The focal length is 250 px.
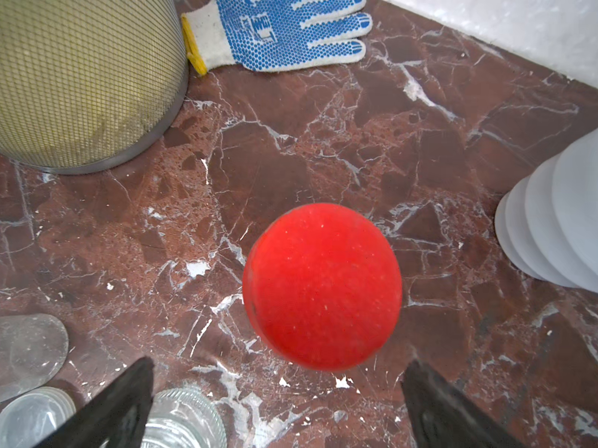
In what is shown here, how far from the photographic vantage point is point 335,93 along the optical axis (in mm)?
286

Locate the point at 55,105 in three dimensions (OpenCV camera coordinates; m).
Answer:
(-0.170, -0.077, 0.161)

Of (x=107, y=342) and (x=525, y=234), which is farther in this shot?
(x=525, y=234)

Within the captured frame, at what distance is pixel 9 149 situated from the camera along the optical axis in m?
0.185

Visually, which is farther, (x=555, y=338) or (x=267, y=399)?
(x=555, y=338)

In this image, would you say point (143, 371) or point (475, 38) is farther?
point (475, 38)

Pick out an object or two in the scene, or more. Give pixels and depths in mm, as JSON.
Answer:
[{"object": "red cap", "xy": [323, 284], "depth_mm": 105}]

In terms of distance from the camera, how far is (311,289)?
0.340 ft

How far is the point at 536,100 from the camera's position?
0.313m

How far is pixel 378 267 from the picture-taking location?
0.110 metres

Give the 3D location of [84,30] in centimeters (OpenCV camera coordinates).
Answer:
(-13.2, -11.1, 14.4)

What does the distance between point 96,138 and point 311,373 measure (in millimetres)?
262

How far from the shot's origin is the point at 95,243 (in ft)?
0.717

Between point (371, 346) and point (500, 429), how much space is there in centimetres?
4.1

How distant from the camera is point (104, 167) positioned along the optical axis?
23.0cm

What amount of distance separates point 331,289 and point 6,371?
223mm

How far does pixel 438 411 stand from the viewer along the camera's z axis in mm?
79

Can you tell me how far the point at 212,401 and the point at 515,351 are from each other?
10.64 inches
